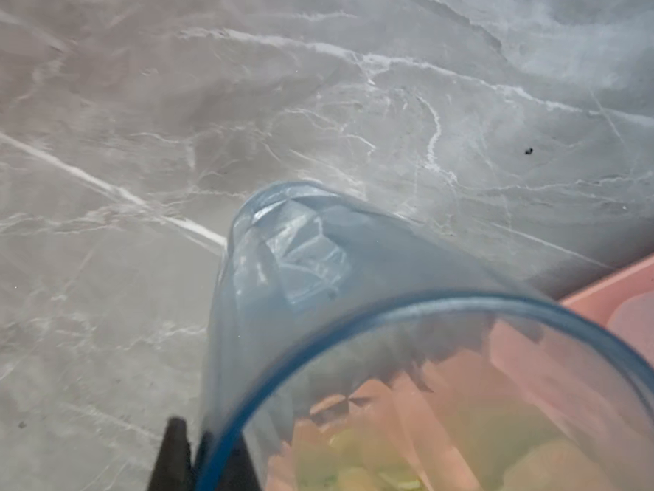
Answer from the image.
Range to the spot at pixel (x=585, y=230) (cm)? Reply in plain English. The range from the camera to the spot at pixel (x=585, y=230) is 31.0 cm.
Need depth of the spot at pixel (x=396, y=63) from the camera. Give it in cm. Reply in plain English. The spot at pixel (x=396, y=63) has a depth from the camera of 30.6 cm.
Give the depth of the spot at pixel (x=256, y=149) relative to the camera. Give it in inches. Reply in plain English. The spot at pixel (x=256, y=149) sits 11.9 in from the camera.
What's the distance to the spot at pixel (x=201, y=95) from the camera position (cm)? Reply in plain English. From the lens, the spot at pixel (x=201, y=95) is about 30.2 cm away.
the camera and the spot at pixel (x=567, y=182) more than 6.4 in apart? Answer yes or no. Yes.
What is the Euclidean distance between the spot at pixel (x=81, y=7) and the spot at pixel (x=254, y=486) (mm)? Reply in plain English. The real-world distance between the spot at pixel (x=81, y=7) and the spot at pixel (x=254, y=486) is approximately 326 mm.
